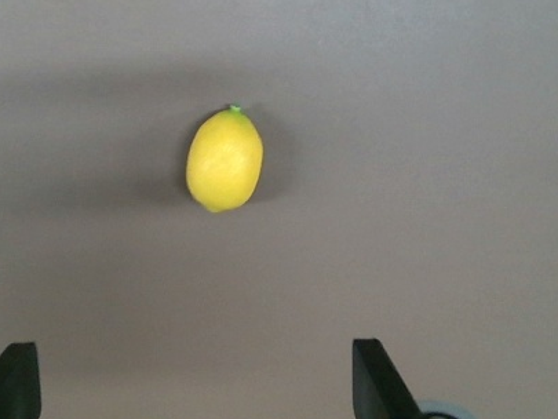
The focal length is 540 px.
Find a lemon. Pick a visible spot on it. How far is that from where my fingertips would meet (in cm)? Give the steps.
Where the fingertips would meet: at (197, 348), depth ≈ 16.4 cm
Lemon: at (223, 164), depth ≈ 42.7 cm
Ahead = object depth - fingertip depth = 42.7 - 16.4 = 26.3 cm
Right of the fingertips ≈ 0.4 cm
Down from the fingertips ≈ -5.1 cm
Distance = √(ahead² + right² + down²) = √(26.3² + 0.4² + (-5.1)²) = 26.8 cm
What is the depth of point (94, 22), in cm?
46.8
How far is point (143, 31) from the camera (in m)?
0.468
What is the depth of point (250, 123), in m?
0.445
